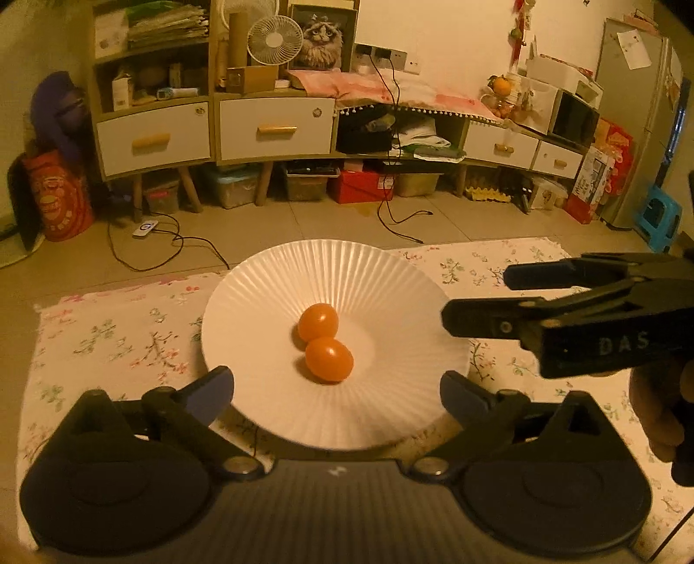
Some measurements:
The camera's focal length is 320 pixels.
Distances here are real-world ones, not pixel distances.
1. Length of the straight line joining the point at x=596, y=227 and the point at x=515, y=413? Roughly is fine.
Roughly 2.16 m.
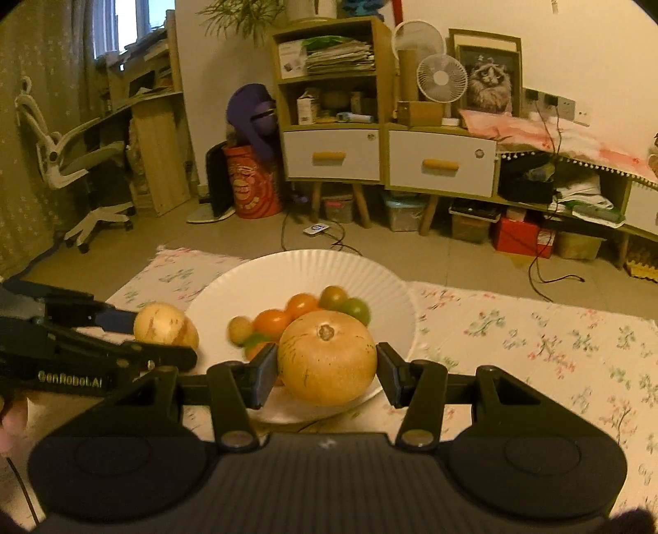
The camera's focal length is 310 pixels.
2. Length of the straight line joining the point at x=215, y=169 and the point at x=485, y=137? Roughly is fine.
Roughly 1.09 m.
